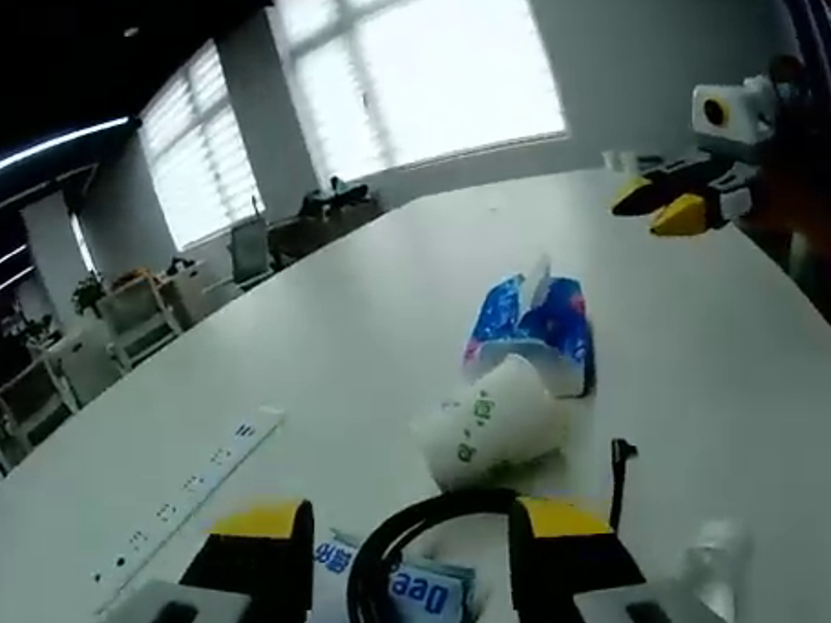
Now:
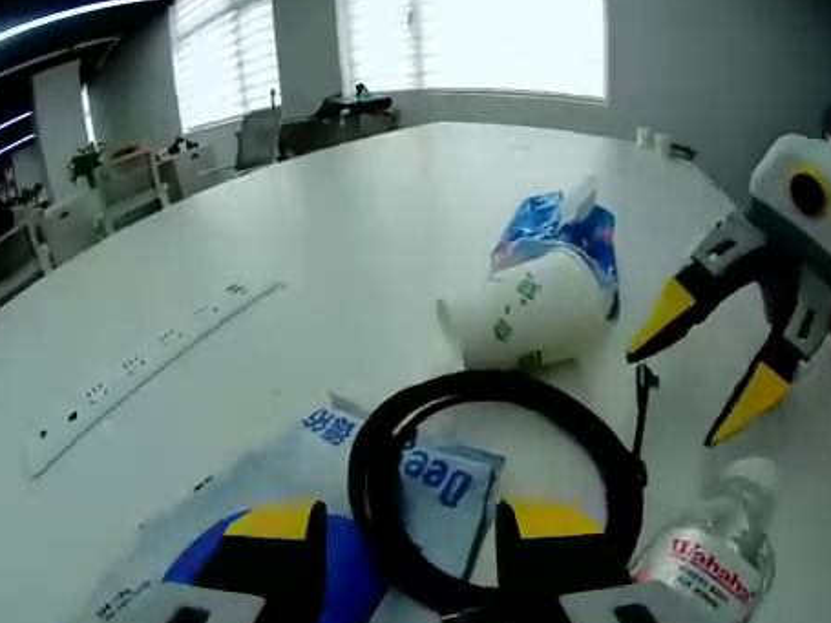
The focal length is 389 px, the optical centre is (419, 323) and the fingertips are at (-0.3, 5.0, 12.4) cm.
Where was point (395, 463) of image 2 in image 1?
[385, 585]
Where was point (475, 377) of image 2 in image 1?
[450, 496]
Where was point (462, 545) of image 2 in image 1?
out of view
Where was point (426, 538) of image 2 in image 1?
out of view
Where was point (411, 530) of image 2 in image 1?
out of view
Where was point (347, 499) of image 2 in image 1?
[349, 618]
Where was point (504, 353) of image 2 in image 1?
[474, 469]
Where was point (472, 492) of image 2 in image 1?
[450, 601]
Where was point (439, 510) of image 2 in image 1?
[425, 618]
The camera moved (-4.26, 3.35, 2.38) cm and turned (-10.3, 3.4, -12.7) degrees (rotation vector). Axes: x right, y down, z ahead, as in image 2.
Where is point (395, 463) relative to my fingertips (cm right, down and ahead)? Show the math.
In image 1: (385, 585)
Lens distortion: too large to triangulate
Depth ≈ 16.0 cm
Right of the camera ≈ -1.0 cm
Down from the camera ≈ 6.0 cm
Offset = (right, down, depth) - fingertips = (-1.0, 6.0, 16.0) - (-0.3, 5.0, 12.4) = (-0.7, 1.0, 3.6) cm
Is that point where the fingertips would close? no
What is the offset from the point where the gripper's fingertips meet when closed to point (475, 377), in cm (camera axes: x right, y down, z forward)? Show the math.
In image 1: (450, 496)
Lens distortion: small
Without the rotation = (450, 496) rotated by (10.3, -3.4, 12.7) degrees = (397, 418)
Disparity in x = 397 - 475 = -78 px
Pixels from centre = 397 - 419 = -22 px
Depth = (focal length * move right - pixels from centre * move ahead) / disparity = (389 * (-4.26) - (-22) * 2.38) / (-78) = (-1657.14 - (-52.36)) / (-78) = -1604.78 / (-78) = 20.6 cm
Right of the camera = (x - centre x) * depth / focal length = (475 - 419) * 20.6 / 389 = 3.0 cm
Down from the camera = (y - centre y) * depth / focal length = (377 - 323) * 20.6 / 389 = 2.9 cm
Offset = (right, down, depth) - fingertips = (3.0, 2.9, 20.6) - (-0.3, 5.0, 12.4) = (3.3, -2.1, 8.2) cm
Is that point where the fingertips would close? no
